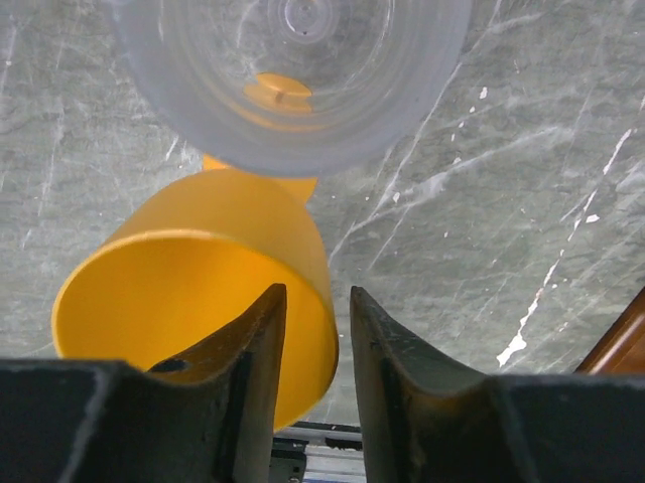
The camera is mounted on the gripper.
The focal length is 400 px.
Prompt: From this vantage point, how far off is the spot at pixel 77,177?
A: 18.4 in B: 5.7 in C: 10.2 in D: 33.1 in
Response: C

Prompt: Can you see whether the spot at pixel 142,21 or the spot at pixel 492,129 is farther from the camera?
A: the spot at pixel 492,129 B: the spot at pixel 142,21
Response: A

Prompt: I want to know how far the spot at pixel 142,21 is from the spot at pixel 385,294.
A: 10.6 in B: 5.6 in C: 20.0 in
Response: A

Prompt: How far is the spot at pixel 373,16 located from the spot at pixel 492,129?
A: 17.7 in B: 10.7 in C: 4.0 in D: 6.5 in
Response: C

